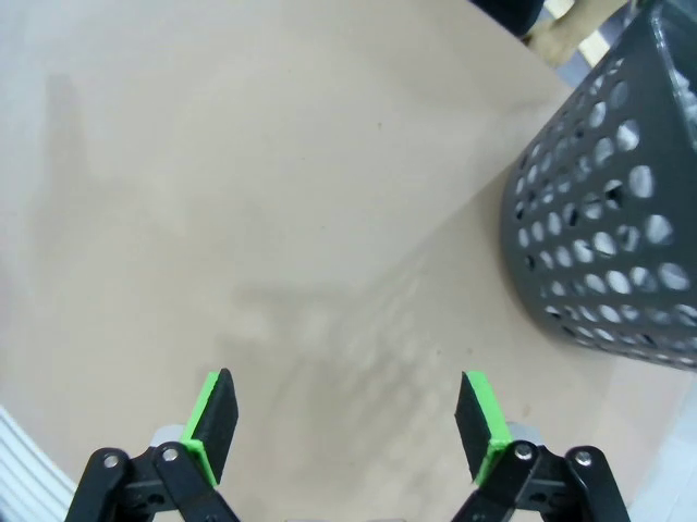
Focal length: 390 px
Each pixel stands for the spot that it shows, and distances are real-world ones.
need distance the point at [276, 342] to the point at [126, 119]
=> 0.217 m
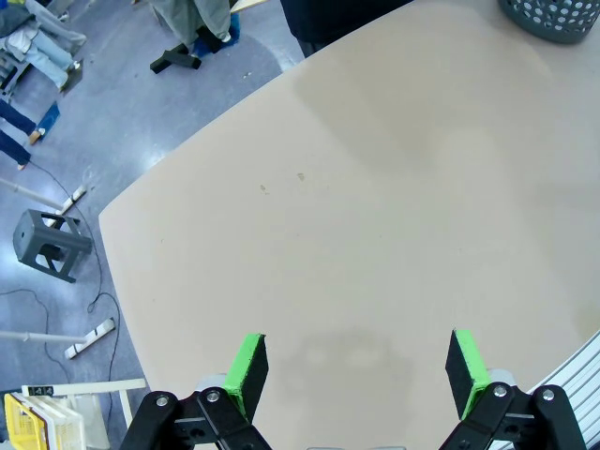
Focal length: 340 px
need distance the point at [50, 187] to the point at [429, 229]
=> 2.721 m
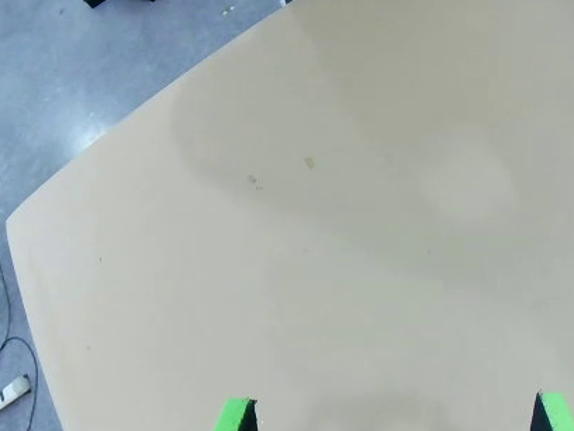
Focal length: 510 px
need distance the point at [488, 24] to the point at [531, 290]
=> 0.261 m
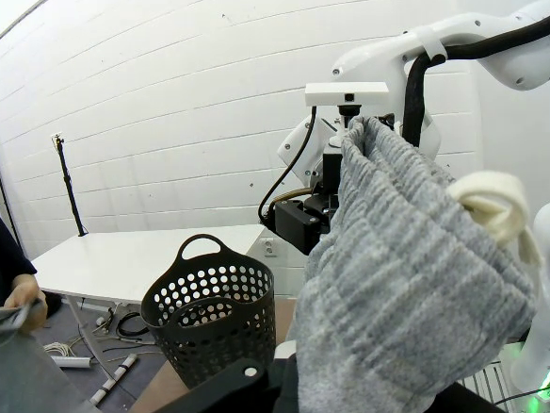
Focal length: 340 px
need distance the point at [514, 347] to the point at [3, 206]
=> 3.629 m
